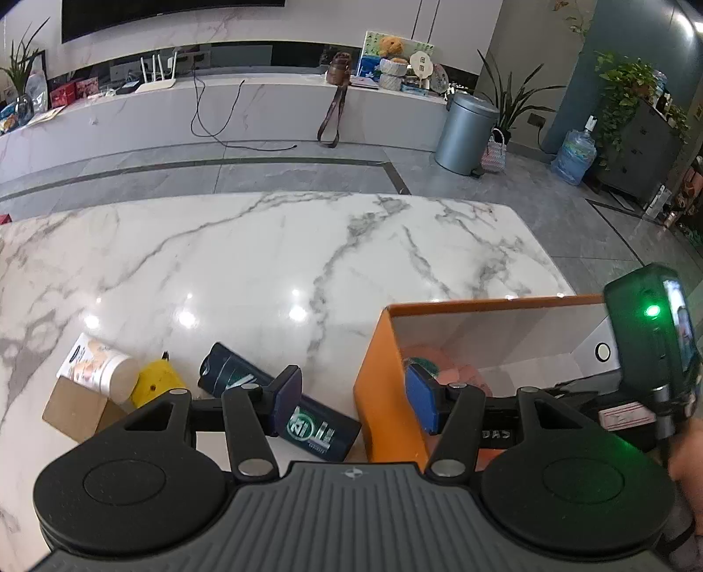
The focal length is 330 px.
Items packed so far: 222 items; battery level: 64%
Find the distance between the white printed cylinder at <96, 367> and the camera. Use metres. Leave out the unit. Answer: 0.204
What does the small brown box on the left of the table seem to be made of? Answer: Cardboard
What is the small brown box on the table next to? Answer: The small brown box is next to a white printed cylinder.
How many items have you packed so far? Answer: I have packed 222 items so far.
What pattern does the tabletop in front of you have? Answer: The tabletop is white with grey marble-like veins.
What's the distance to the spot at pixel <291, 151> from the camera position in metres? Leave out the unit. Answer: 1.424
